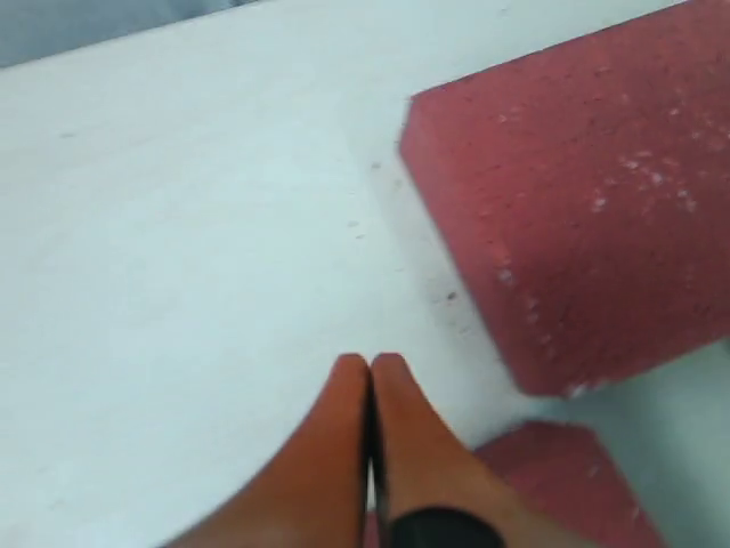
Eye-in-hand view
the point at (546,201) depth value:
189 millimetres
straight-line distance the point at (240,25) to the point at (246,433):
172 millimetres
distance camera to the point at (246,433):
212 millimetres
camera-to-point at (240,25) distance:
249 millimetres
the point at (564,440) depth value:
176 millimetres
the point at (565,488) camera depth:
170 millimetres
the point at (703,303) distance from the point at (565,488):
76 millimetres
